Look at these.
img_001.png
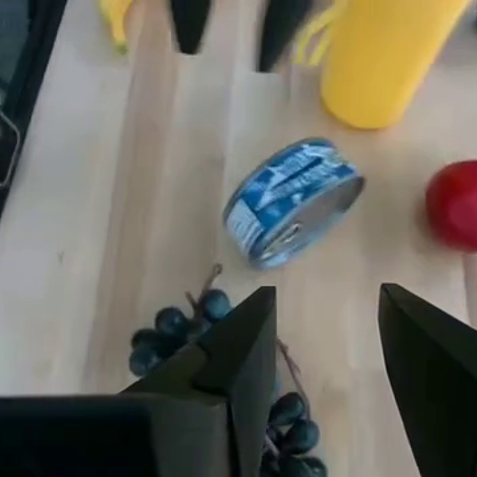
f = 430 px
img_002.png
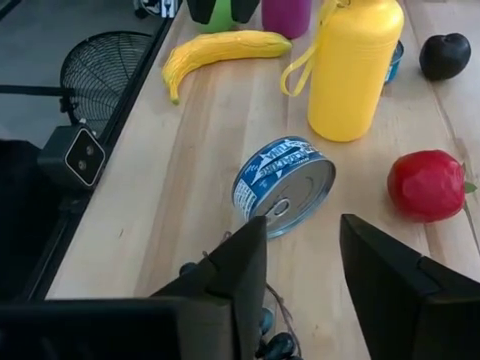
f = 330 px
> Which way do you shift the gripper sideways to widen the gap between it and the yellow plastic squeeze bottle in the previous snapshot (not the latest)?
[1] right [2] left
[2]
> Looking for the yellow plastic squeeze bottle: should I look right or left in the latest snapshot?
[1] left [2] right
[2]
